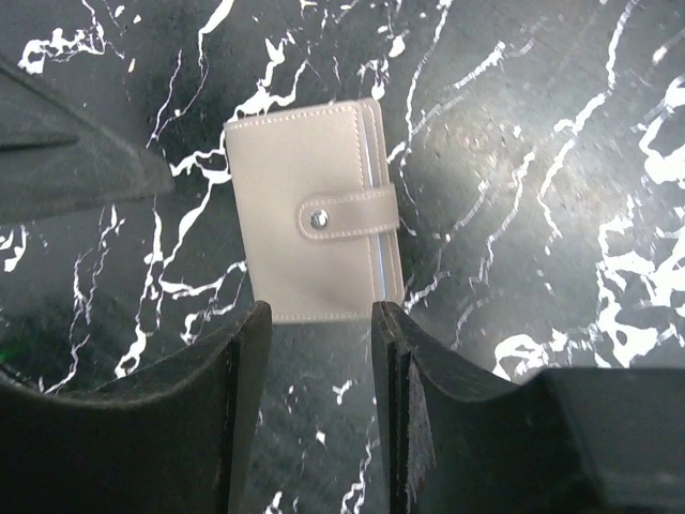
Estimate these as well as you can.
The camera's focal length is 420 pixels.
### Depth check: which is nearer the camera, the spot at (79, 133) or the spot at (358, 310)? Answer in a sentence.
It's the spot at (79, 133).

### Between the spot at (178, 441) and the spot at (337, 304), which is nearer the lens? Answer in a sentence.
The closer one is the spot at (178, 441).

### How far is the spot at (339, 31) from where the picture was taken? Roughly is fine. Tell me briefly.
About 205 millimeters.

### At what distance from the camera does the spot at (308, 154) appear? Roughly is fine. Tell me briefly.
Somewhere near 202 millimeters.

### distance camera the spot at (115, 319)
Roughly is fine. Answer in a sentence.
The spot at (115, 319) sits about 269 millimeters away.

